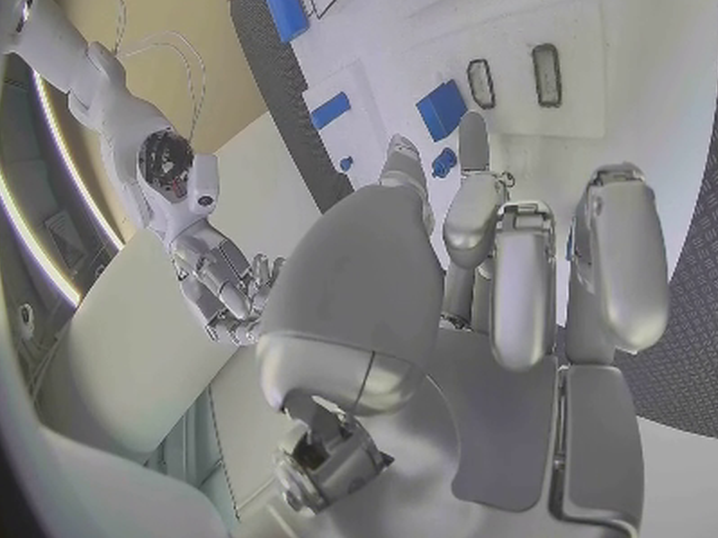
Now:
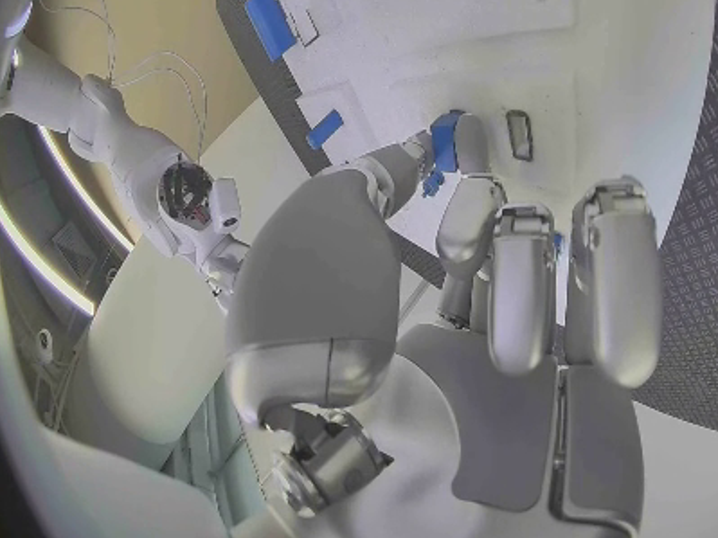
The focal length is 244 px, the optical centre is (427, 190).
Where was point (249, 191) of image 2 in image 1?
[245, 209]
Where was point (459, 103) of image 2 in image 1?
[481, 50]
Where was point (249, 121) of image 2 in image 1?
[251, 138]
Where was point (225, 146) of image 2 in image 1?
[225, 160]
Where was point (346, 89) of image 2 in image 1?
[356, 67]
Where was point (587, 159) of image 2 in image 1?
[618, 95]
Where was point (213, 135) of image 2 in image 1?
[214, 147]
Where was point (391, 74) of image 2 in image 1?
[406, 37]
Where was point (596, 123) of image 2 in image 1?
[625, 49]
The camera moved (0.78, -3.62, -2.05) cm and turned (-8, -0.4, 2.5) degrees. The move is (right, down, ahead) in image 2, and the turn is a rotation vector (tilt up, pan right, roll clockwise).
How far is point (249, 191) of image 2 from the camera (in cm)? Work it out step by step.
Same point in image 1: (245, 209)
Lens distortion: too large to triangulate
Depth ≈ 118.7 cm
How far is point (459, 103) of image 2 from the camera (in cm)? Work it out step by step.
Same point in image 1: (481, 50)
Lens distortion: too large to triangulate
Depth ≈ 12.7 cm
